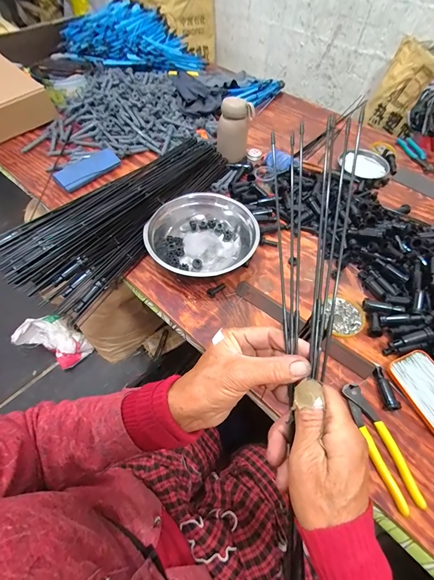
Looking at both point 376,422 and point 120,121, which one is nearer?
point 376,422

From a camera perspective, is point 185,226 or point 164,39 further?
point 164,39

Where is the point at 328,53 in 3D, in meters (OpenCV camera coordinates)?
(0.638, -1.343, 1.639)

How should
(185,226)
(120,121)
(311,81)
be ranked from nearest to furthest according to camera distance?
(185,226), (120,121), (311,81)

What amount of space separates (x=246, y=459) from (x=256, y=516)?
0.112 meters

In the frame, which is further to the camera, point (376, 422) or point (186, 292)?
point (186, 292)

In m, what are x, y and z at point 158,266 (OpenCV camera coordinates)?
(-0.120, -0.049, 0.593)

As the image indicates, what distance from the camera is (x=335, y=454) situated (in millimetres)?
211

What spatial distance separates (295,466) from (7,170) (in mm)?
953

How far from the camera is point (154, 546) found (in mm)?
368

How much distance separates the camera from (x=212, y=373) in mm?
258

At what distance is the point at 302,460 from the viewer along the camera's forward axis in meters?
0.215

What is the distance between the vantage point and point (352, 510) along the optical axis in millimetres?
196

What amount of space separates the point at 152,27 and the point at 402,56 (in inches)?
42.03

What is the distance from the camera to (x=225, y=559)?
438 mm

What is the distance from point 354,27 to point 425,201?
137.5 cm

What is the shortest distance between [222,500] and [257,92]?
45.95 inches

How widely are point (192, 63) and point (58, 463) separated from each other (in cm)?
134.5

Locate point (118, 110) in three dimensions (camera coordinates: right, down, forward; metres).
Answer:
(-0.291, -0.530, 0.850)

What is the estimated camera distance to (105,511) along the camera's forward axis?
0.386m

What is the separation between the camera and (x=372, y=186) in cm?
74.6

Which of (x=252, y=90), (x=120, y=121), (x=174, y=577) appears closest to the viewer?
(x=174, y=577)

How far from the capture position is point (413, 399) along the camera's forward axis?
17.70 inches
